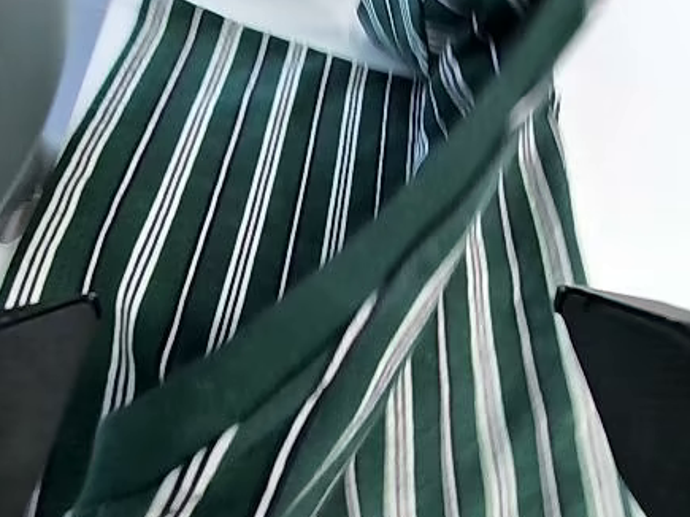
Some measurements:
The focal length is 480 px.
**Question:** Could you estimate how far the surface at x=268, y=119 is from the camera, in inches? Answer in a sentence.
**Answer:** Relative to the camera, the surface at x=268, y=119 sits at a depth of 9.2 inches.

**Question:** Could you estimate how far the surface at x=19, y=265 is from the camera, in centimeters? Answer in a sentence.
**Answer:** The surface at x=19, y=265 appears at a camera distance of 17.4 centimeters.

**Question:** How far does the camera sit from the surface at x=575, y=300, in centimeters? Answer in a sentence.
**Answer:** The surface at x=575, y=300 has a depth from the camera of 9.2 centimeters.

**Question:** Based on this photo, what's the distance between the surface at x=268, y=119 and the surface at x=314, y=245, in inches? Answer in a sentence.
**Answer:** The direct distance between the surface at x=268, y=119 and the surface at x=314, y=245 works out to 2.9 inches.

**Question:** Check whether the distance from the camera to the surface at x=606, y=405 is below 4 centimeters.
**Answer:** No.

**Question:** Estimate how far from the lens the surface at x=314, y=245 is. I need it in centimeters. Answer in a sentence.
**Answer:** The estimated depth of the surface at x=314, y=245 from the camera is 20.4 centimeters.

